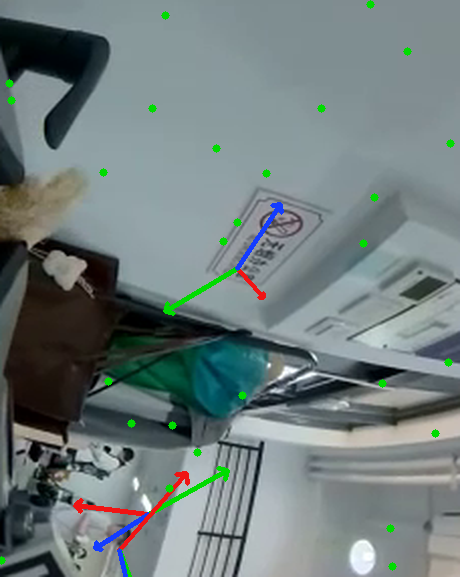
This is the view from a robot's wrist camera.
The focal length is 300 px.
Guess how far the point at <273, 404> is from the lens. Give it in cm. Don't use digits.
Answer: Three hundred eighteen centimetres
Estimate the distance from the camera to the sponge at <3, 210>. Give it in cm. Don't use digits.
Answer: Eight centimetres
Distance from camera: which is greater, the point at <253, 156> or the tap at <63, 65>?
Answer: The point at <253, 156>
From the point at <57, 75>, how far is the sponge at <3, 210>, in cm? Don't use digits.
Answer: Seventeen centimetres
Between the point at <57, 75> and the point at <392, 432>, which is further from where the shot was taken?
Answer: The point at <392, 432>
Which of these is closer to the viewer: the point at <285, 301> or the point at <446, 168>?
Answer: The point at <446, 168>
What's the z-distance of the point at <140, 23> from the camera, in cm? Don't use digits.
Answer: Twenty-one centimetres
